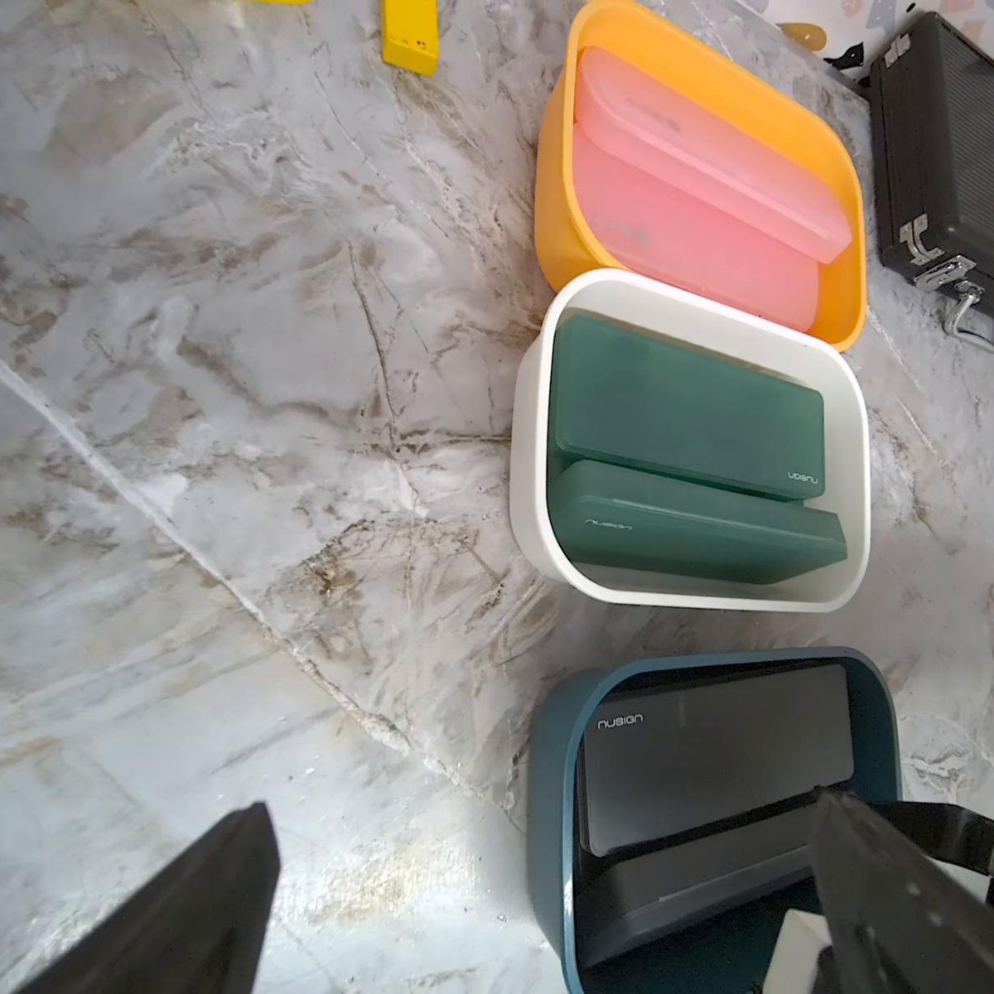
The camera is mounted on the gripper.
Estimate how far the small yellow block at pixel <407, 46> sits to the left or right of the gripper tips.
Answer:
0.077 m left
How should the jaws travel relative to themselves to get to the dark blue storage box at pixel <711, 957>?
Answer:
0.084 m right, 0.225 m down, 0.095 m forward
Determine if the pink case at pixel <639, 118> is positioned left of the end effector. Reply YES or NO.
Answer:
NO
